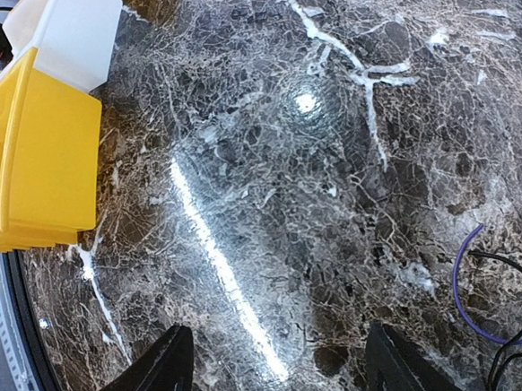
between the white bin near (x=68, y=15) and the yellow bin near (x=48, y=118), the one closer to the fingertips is the yellow bin.
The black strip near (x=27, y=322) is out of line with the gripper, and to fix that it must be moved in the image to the right.
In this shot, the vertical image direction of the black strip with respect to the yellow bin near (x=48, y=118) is down.
